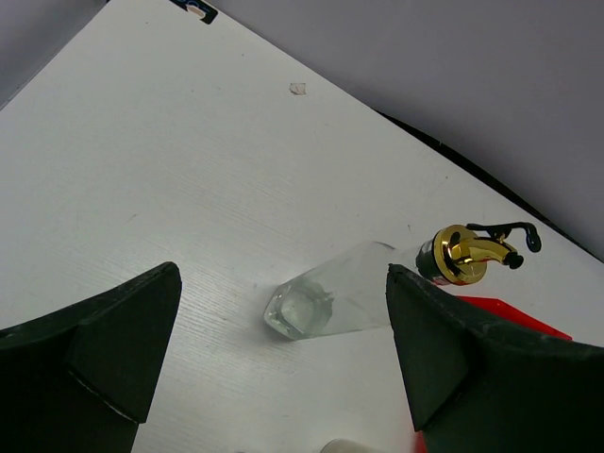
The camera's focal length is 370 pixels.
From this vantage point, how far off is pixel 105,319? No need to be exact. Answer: roughly 9 centimetres
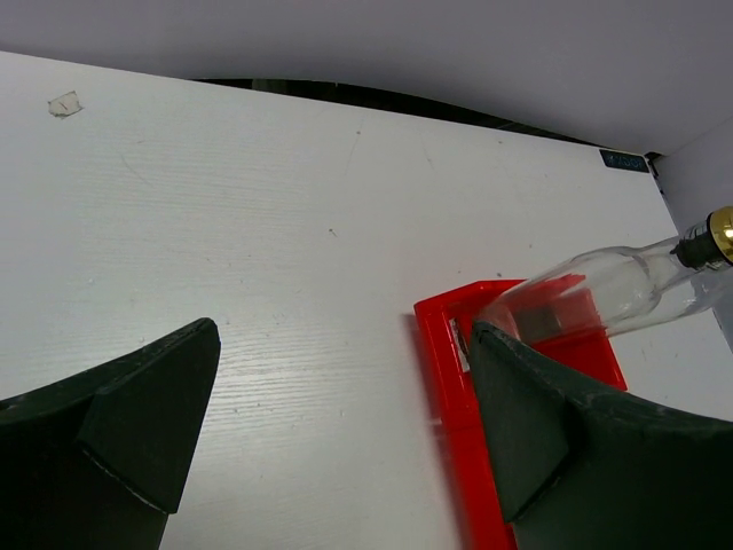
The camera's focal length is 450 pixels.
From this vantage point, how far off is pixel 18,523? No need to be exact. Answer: roughly 7 centimetres
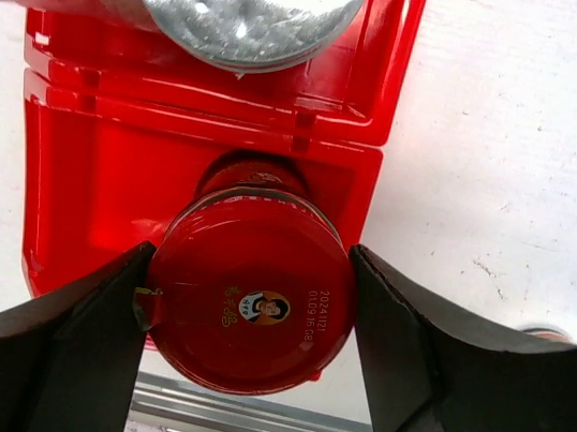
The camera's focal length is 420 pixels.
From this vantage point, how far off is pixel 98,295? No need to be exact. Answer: roughly 10 centimetres
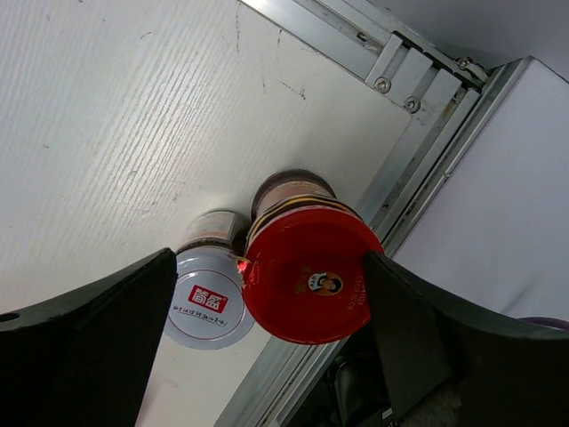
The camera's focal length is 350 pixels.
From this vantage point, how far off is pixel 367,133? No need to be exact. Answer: roughly 27 centimetres
